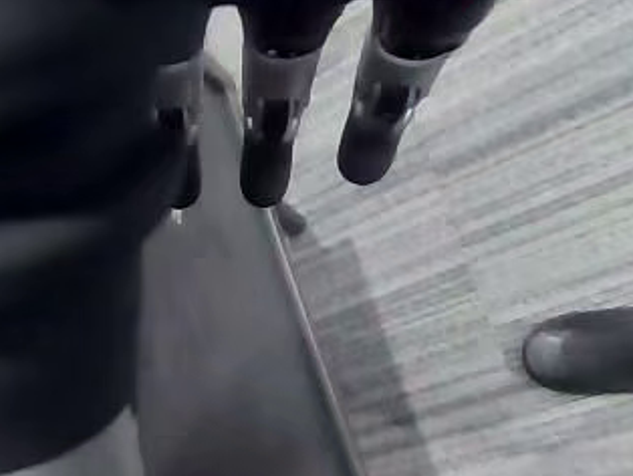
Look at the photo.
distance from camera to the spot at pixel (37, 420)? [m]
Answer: 0.054 m
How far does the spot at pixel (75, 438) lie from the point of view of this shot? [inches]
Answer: 2.3 in
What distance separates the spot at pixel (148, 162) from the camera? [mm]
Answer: 59 mm
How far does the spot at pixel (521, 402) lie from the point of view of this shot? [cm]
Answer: 57.4 cm
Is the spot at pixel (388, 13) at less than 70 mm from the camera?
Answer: no
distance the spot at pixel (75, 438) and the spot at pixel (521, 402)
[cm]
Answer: 56.9 cm
